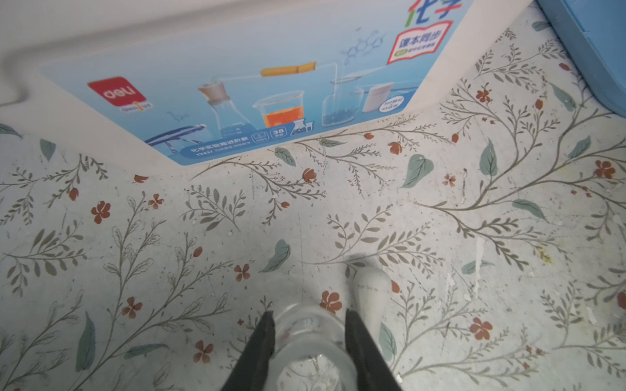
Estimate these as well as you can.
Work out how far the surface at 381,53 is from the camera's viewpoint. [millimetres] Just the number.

119

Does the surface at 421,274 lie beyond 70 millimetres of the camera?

yes

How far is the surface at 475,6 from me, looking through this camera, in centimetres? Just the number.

10.7

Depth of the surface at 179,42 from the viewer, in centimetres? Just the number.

8.5

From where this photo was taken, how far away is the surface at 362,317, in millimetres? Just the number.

149

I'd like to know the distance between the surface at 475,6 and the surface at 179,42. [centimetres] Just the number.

13.1

